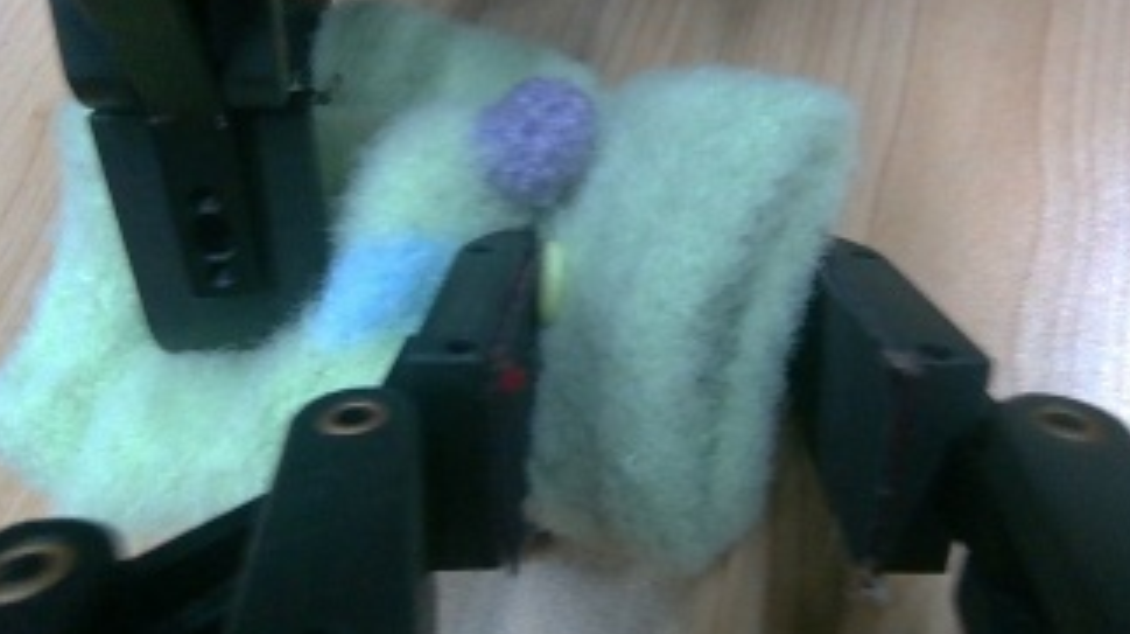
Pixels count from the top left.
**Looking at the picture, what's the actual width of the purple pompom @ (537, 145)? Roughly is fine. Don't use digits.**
seventeen millimetres

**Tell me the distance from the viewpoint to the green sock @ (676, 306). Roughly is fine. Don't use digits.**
eighty-three millimetres

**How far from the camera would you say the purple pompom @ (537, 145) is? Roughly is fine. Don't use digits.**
ninety-five millimetres

